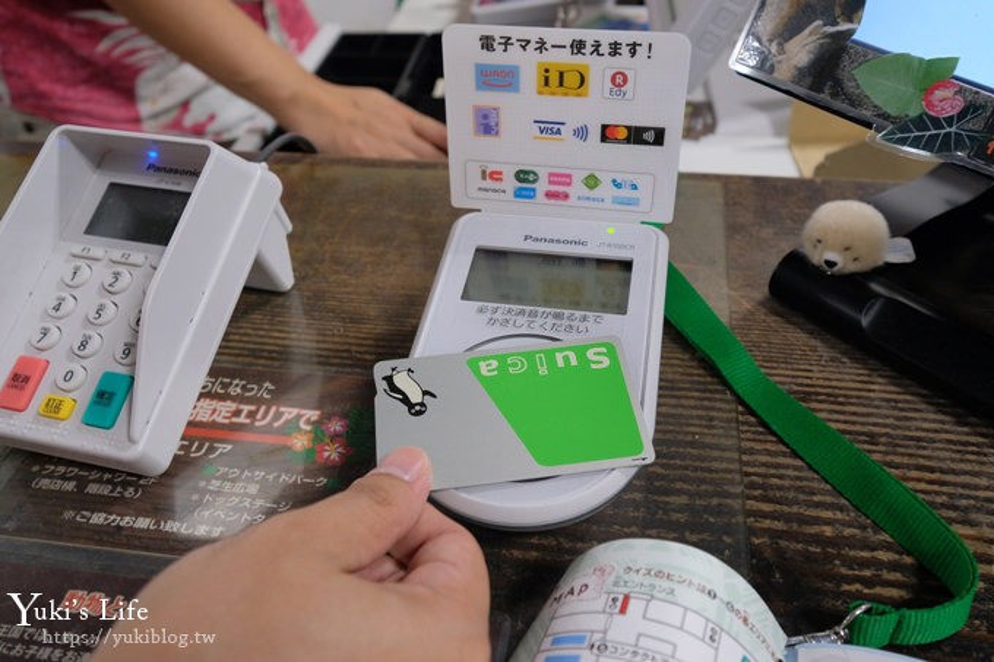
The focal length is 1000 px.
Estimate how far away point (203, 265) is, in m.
0.400
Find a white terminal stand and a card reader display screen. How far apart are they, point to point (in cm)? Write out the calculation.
White terminal stand: at (557, 218), depth: about 43.3 cm
Card reader display screen: at (548, 281), depth: about 41.8 cm
Difference across the image: about 2.8 cm
Depth difference = 43.3 - 41.8 = 1.5 cm
Straight-line distance = sqrt(difference across the image^2 + depth difference^2) = sqrt(2.8^2 + 1.5^2) = 3.2 cm
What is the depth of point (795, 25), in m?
0.397
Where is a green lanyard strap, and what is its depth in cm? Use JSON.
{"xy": [842, 478], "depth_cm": 37.5}
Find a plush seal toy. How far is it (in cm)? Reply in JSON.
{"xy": [851, 238], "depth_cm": 42.5}
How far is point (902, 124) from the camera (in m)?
0.385
